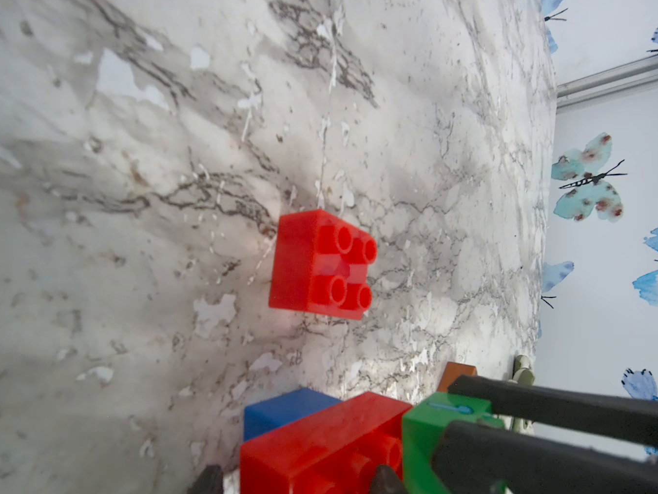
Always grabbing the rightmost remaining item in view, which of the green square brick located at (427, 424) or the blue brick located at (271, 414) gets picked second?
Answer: the blue brick
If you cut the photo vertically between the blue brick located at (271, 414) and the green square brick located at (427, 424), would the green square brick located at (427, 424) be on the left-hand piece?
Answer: no
